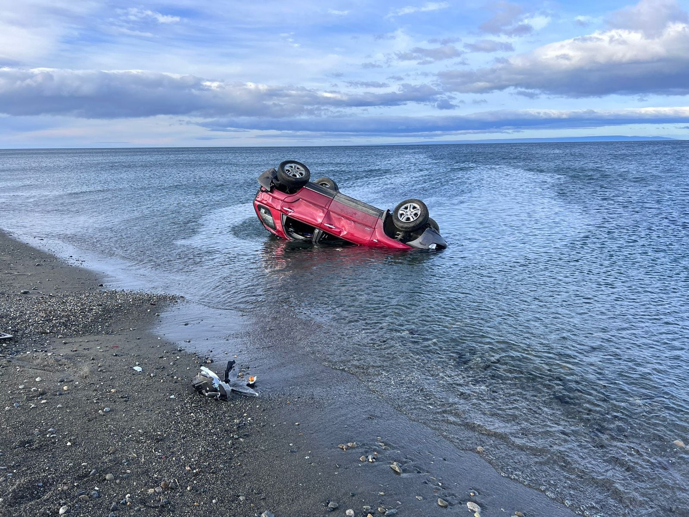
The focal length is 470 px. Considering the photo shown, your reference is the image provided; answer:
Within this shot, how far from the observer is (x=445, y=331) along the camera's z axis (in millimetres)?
12398

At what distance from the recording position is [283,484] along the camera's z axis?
6.55 metres

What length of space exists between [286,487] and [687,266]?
59.7 ft

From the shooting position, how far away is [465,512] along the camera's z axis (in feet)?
20.5

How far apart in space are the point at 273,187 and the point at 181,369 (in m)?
13.7

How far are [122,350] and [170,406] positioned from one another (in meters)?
3.25

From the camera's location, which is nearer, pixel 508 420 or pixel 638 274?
pixel 508 420

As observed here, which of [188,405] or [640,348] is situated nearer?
[188,405]

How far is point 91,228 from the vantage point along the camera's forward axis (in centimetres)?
2916

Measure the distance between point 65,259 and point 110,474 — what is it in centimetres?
1683

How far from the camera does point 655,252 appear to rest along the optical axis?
20.0m

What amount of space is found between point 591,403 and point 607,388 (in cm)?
84

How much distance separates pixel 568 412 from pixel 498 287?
7.49 metres

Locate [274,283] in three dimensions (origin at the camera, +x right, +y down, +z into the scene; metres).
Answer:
(-2.54, 0.90, 17.02)

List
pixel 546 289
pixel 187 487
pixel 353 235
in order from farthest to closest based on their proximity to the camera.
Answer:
1. pixel 353 235
2. pixel 546 289
3. pixel 187 487

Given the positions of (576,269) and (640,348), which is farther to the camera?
(576,269)

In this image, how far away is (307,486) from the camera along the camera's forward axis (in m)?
6.53

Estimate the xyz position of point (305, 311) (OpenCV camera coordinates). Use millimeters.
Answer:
(-1175, 1590, 14156)

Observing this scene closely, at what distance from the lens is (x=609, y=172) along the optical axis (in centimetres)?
5878

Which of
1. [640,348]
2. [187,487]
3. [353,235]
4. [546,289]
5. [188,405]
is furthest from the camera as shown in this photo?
[353,235]

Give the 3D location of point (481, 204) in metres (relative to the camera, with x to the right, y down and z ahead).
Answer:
(10.18, -3.98, 34.84)

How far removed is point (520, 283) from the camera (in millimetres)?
16469

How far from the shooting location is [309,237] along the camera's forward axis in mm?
23328
